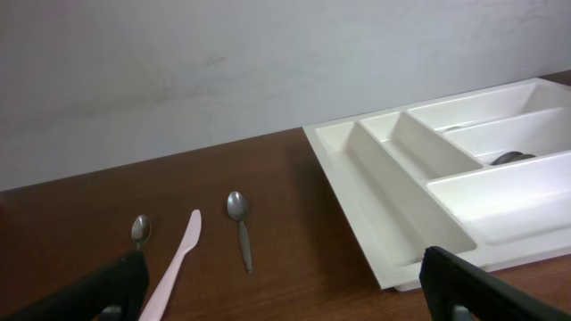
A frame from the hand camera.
Operator: Of the spot at <356, 276> and the spot at <172, 33>, which is a longer way from the camera?
Robot: spot at <172, 33>
Operator: Of the spot at <312, 115> and the spot at <133, 242>, which is a longer way from the camera?
Robot: spot at <312, 115>
Operator: Of the spot at <227, 255> and the spot at <551, 21>, which is a longer way from the camera?
Robot: spot at <551, 21>
Operator: What's the distance from my viewpoint to the spot at <346, 71>? (Unit: inches)
Robot: 23.7
Operator: How far is it from the spot at <227, 255> over to the spot at <356, 276>? (Unit: inches)
Robot: 5.8
Operator: Estimate, in the real 3D scene, the distance from the spot at <172, 33> to the spot at <551, 21>. (Unit: inches)
Robot: 30.9
